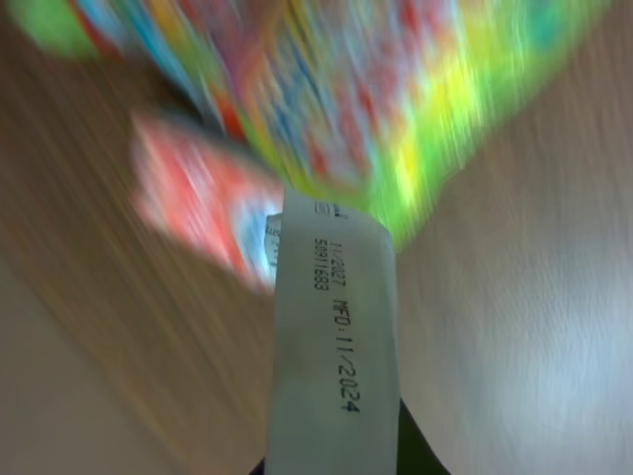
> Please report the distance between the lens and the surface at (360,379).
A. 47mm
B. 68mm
B
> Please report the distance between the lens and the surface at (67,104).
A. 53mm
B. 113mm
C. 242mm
C
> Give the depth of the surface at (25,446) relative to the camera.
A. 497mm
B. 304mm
B
